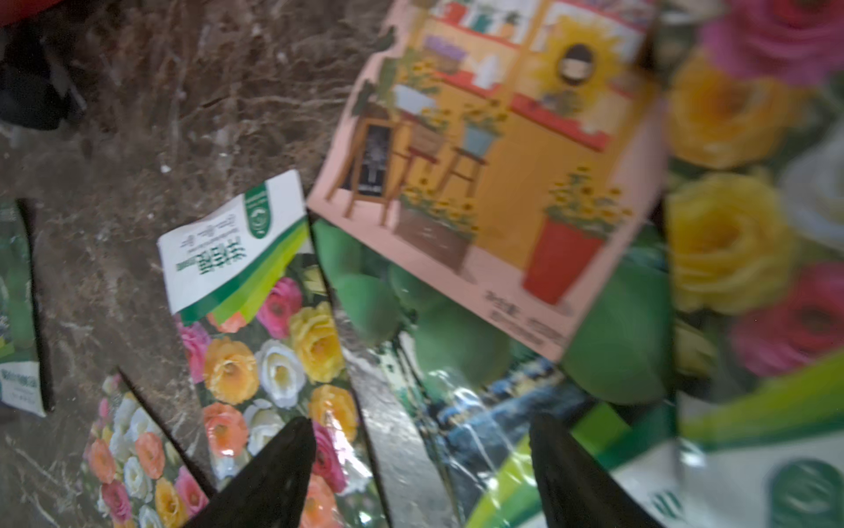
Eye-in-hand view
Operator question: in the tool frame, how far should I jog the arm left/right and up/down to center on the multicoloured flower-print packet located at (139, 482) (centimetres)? Move 20.3 centimetres to the left and 14.0 centimetres down.
